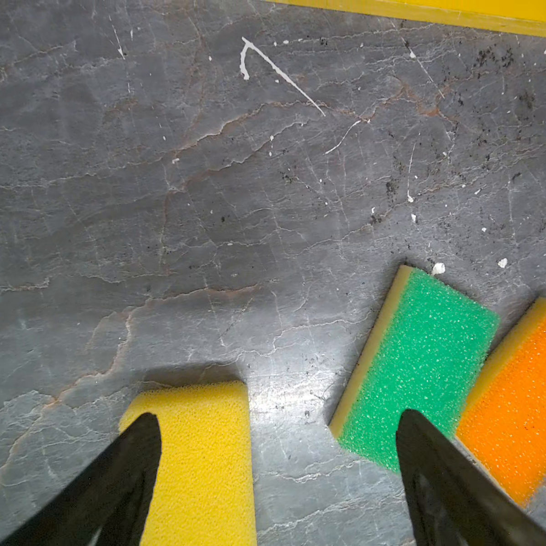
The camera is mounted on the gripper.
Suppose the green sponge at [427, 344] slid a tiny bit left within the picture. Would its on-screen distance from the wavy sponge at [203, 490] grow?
no
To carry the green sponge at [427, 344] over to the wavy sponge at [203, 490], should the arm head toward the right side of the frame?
no
